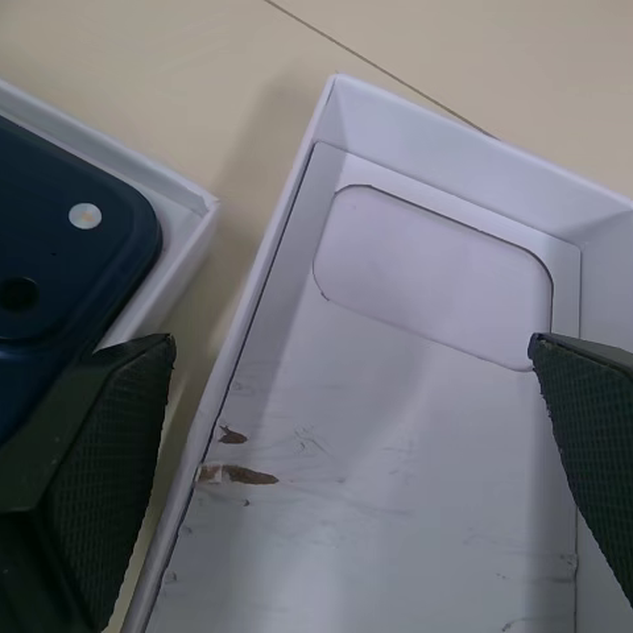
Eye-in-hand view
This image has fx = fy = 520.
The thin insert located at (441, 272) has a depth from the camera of 15 centimeters.
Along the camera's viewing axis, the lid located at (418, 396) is 13 centimeters out.
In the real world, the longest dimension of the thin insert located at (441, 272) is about 7 centimeters.
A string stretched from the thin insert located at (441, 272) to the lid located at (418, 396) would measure 4 centimeters.
